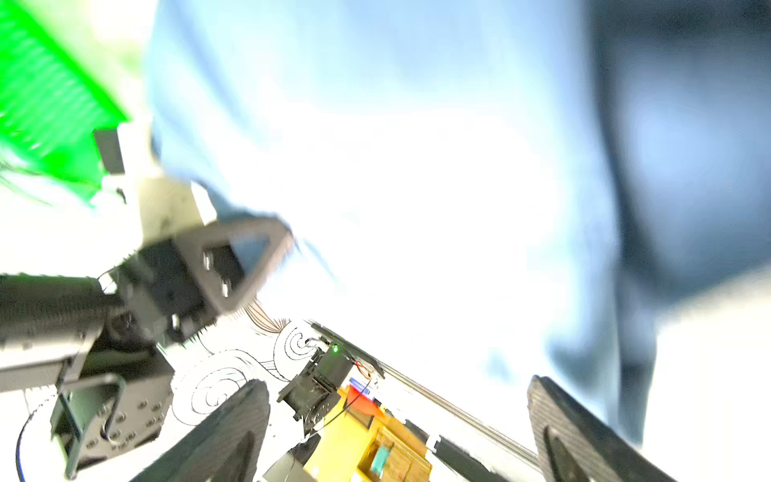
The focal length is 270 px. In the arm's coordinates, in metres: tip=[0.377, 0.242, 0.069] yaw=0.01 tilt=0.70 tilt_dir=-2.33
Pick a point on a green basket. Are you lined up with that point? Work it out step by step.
Green basket: pixel (78, 109)
Spot straight below the gripper: (446, 286)
Offset right in the image ~ -0.409 m
Offset up in the image ~ -0.049 m, ignoring height (the point only appears above the landing spot because of the viewpoint)
Image right, in the arm's axes = (cos(yaw), sin(yaw)) = (cos(0.01), sin(0.01)) = (1.000, 0.010)
Image up, in the arm's axes = (-sin(yaw), cos(yaw)) = (-0.010, 1.000)
Move = offset right * image right + offset up * image up = -0.409 * (1.000, 0.010) + (-0.049) * (-0.010, 1.000) = (-0.409, -0.053) m
Goal = tip + move = (0.377, 0.242) + (-0.409, -0.053) = (-0.032, 0.189) m
Distance to move = sqrt((-0.409)**2 + (-0.053)**2) = 0.412 m
Lined up (within 0.02 m)? 0.412 >= 0.02, so no
